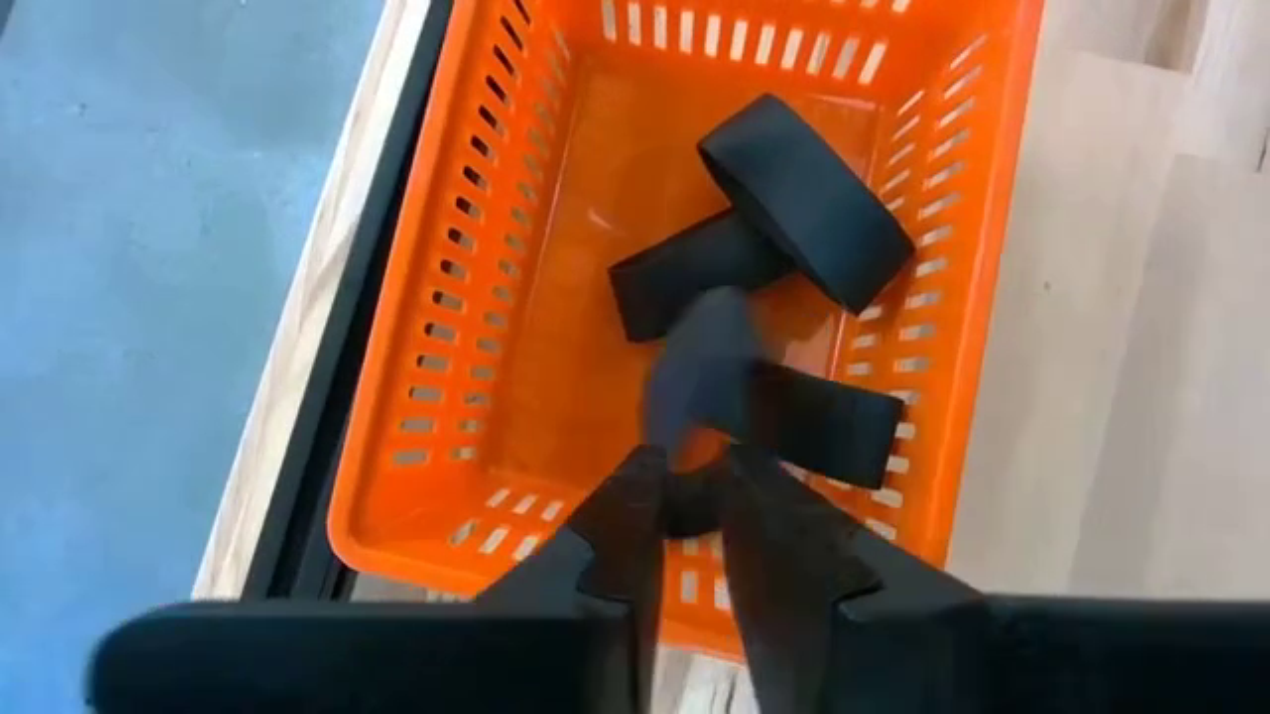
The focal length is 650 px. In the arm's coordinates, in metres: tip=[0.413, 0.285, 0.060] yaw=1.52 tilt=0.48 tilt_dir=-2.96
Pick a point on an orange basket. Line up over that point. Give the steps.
Orange basket: pixel (497, 298)
Where the gripper would land: (700, 470)
Gap right in the image ≈ -0.050 m
Gap up in the image ≈ 0.041 m
Image right, in the arm's axes = (cos(yaw), sin(yaw)) = (cos(1.52), sin(1.52)) = (0.051, 0.999)
Image up, in the arm's axes = (-sin(yaw), cos(yaw)) = (-0.999, 0.051)
Move = gap right × image right + gap up × image up = -0.050 × (0.051, 0.999) + 0.041 × (-0.999, 0.051) = (-0.044, -0.048) m
Goal = tip + move = (0.413, 0.285) + (-0.044, -0.048) = (0.369, 0.237) m
Length of the move = √((-0.044)² + (-0.048)²) = 0.065 m
Lined up before the move (within 0.02 m)? 0.065 ≥ 0.02, so no
